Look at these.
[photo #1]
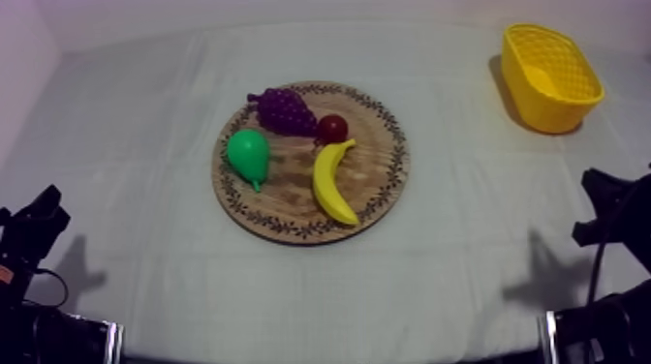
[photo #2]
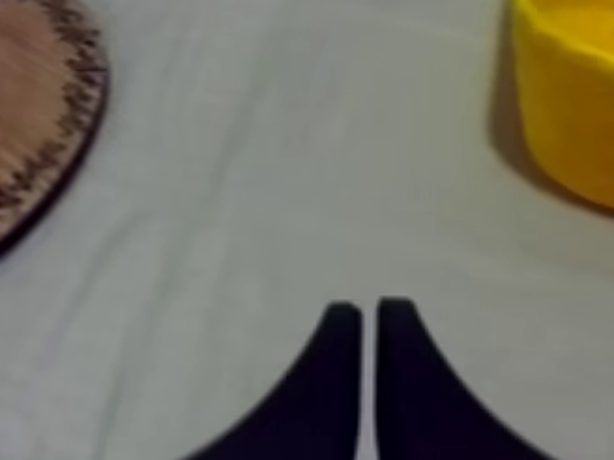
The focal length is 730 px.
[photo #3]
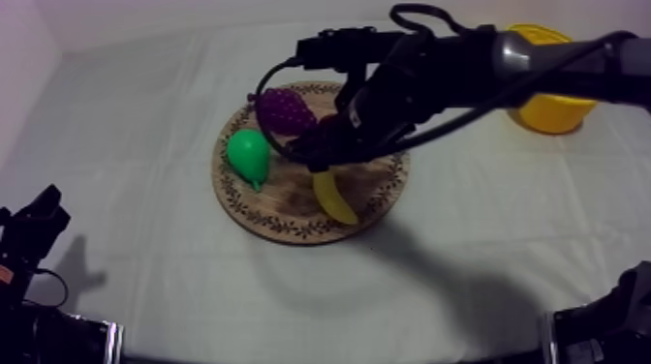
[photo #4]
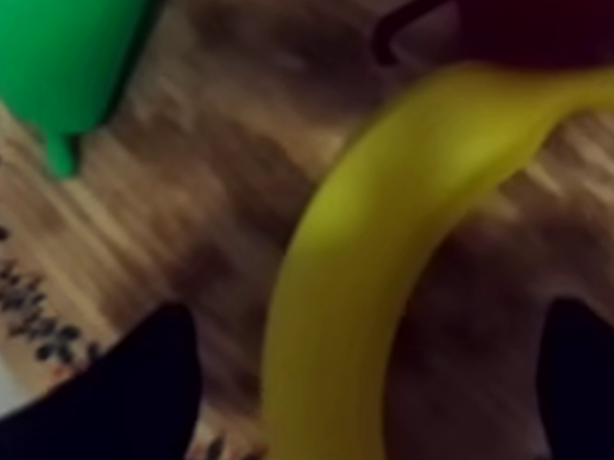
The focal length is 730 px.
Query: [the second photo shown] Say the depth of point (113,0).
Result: 18.8 inches
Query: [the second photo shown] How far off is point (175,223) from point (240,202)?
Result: 1.4 inches
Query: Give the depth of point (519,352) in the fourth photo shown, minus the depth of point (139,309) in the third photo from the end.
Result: -5.7 inches
